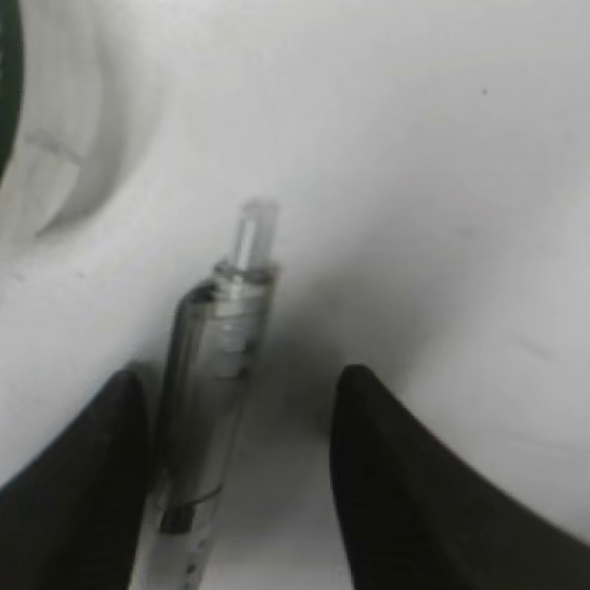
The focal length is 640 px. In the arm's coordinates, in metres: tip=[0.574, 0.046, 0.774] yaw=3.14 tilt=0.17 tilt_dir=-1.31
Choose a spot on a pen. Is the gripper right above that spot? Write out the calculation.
Pen: at (213, 390)
Where the gripper would land: (242, 421)
Error right in the image: about -0.005 m
Error up in the image: about 0.012 m
Image right, in the arm's axes = (cos(yaw), sin(yaw)) = (cos(3.14), sin(3.14)) = (-1.000, 0.002)
Image up, in the arm's axes = (-sin(yaw), cos(yaw)) = (-0.002, -1.000)
Move = error right * image right + error up * image up = -0.005 * (-1.000, 0.002) + 0.012 * (-0.002, -1.000) = (0.005, -0.012) m
Goal = tip + move = (0.574, 0.046) + (0.005, -0.012) = (0.579, 0.034) m
Distance to move = sqrt(0.005^2 + (-0.012)^2) = 0.013 m
Lined up (within 0.02 m)? 0.013 < 0.02, so yes
